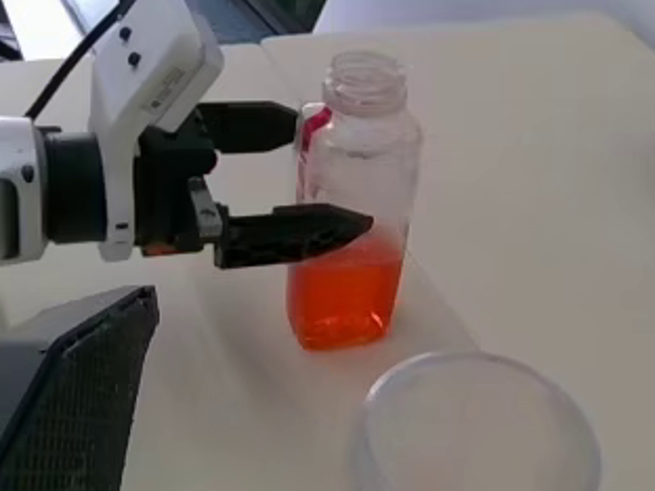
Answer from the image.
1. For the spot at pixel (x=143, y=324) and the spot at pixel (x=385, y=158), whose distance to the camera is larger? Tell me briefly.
Probably the spot at pixel (x=385, y=158).
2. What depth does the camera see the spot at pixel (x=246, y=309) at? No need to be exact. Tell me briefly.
Estimated at 46 cm.
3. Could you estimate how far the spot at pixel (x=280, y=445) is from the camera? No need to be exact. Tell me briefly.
The camera is 39 cm from the spot at pixel (x=280, y=445).
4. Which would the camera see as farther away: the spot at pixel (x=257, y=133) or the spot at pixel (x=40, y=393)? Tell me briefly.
The spot at pixel (x=257, y=133) is further away.
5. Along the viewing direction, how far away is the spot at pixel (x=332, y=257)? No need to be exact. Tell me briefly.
40 cm from the camera.
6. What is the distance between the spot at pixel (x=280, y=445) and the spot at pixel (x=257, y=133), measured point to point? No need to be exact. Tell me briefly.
The distance is about 15 cm.
